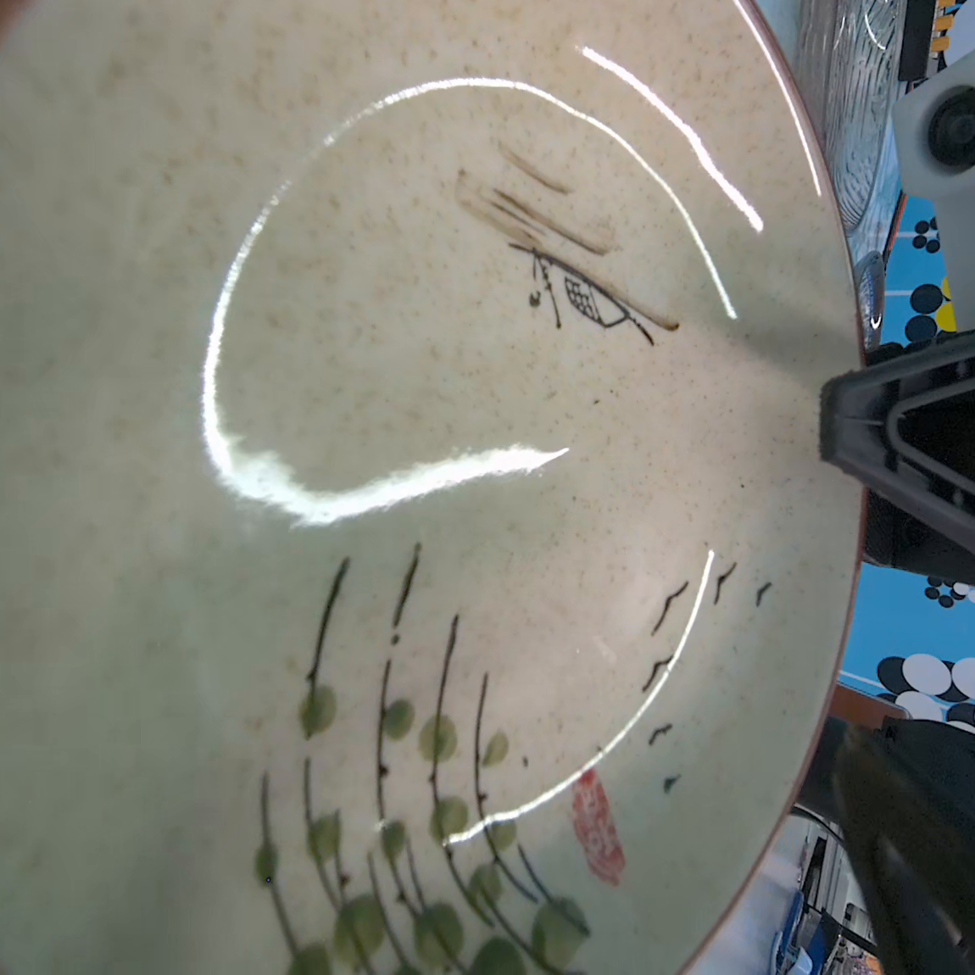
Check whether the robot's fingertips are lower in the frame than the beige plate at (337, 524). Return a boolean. true
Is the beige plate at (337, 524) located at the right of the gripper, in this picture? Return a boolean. false
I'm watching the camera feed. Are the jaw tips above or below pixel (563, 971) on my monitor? above
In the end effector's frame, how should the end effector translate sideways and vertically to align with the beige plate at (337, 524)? 1.4 inches to the left / 1.3 inches up
